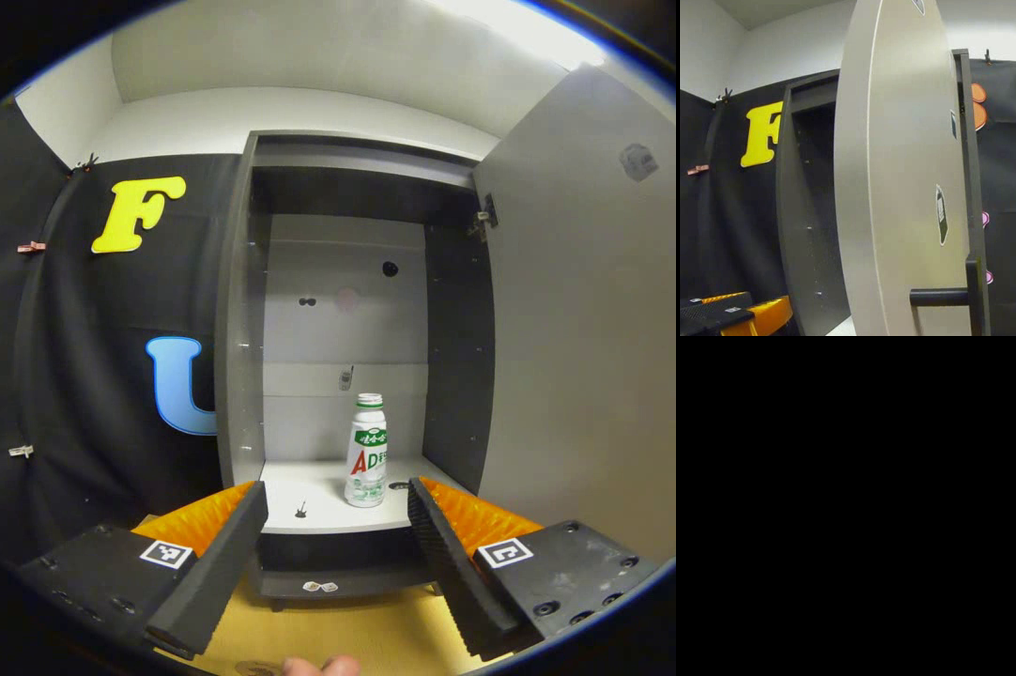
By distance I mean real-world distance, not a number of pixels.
The estimated distance from pixel <728, 195> to pixel <791, 182> is 65.3 centimeters.
In the comparison between pixel <824, 190> and pixel <728, 195>, the closer to the camera is pixel <824, 190>.
The camera sees pixel <783, 161> at a depth of 50.4 centimeters.
Relative to the camera, pixel <1001, 129> sits at a depth of 86.2 centimeters.
